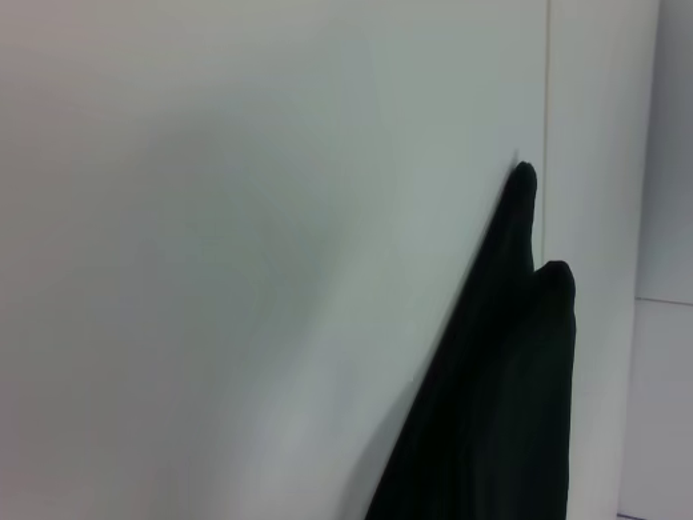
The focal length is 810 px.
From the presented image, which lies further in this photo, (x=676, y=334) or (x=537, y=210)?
(x=676, y=334)

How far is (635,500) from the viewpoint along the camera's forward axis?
122.6 cm

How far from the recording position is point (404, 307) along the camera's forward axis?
23.0 centimetres

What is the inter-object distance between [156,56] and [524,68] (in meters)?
0.242

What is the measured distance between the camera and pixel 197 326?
0.135 metres

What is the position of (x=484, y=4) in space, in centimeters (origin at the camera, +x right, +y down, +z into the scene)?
(4.5, -8.3, 26.9)

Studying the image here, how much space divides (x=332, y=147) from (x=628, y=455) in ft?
3.733

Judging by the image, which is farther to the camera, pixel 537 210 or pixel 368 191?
pixel 537 210

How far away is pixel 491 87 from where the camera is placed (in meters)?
0.290

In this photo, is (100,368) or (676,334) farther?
(676,334)

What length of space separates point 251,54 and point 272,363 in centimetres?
5.9

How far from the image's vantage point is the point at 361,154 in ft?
0.625

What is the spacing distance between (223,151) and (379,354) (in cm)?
9.5

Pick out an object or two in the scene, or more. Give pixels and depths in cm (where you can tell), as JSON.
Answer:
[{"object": "black shirt", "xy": [488, 462]}, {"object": "desk", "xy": [169, 290], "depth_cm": 12.6}]

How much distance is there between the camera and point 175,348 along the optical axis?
0.129m

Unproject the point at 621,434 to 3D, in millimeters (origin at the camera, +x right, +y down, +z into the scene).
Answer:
(372, 236, 1116)

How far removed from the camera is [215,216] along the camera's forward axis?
0.446 ft

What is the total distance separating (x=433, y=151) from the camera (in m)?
0.239
